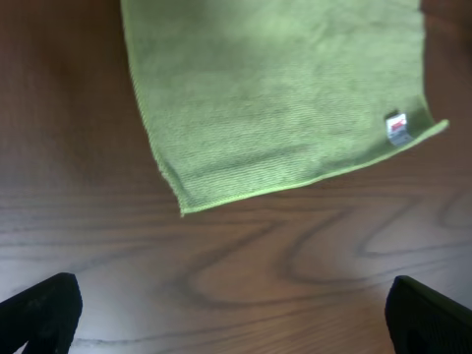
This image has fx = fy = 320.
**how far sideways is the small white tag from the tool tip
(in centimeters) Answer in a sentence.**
For the fingers to line up with the small white tag, the hand should shift 17.3 cm to the right.

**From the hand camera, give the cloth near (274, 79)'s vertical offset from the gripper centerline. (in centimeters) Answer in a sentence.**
In the wrist camera image, the vertical offset of the cloth from the gripper's pointing line is 2.9 cm up.

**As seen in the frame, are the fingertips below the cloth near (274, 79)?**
Yes.

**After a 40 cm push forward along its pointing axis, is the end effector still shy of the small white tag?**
no

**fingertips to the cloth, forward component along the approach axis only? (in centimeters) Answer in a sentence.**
In the pointing direction, the distance still to close between the jaws and the cloth is 20.2 cm.

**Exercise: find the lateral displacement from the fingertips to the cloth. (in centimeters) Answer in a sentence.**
Centering the tool tip on the cloth calls for a sideways translation of 3.6 cm to the right.

